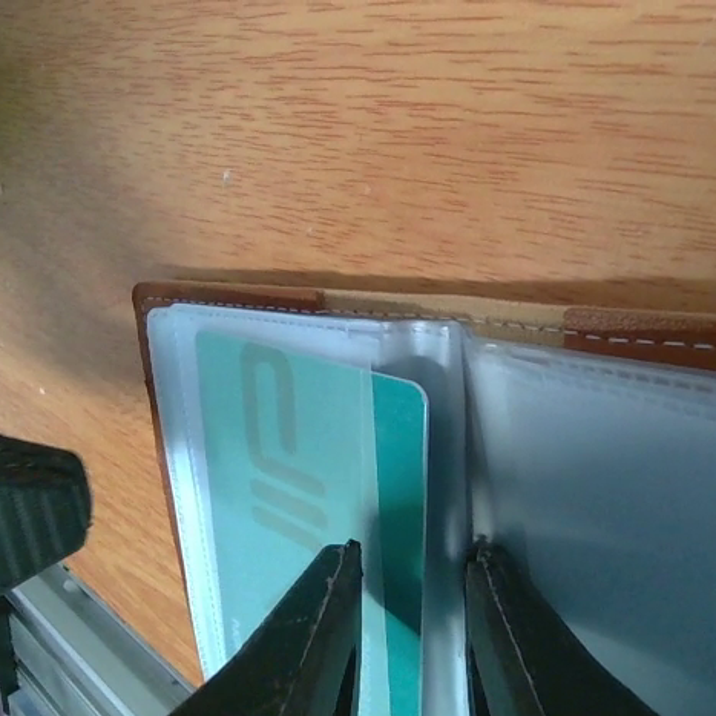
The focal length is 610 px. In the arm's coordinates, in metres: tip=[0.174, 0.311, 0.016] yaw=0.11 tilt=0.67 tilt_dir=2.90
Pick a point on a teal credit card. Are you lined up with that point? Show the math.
Teal credit card: pixel (316, 443)
Going straight down, the gripper lands at: (413, 577)
Gap right in the image ≈ -0.019 m
Gap up in the image ≈ 0.018 m
Image right, in the arm's axes = (cos(yaw), sin(yaw)) = (cos(0.11), sin(0.11)) = (0.994, 0.110)
Image up, in the arm's axes = (-sin(yaw), cos(yaw)) = (-0.110, 0.994)
Move = gap right × image right + gap up × image up = -0.019 × (0.994, 0.110) + 0.018 × (-0.110, 0.994) = (-0.021, 0.016) m
New position = tip + move = (0.174, 0.311) + (-0.021, 0.016) = (0.153, 0.327) m
Length of the move = √((-0.021)² + 0.016²) = 0.026 m
Lined up (within 0.02 m)? 0.026 ≥ 0.02, so no
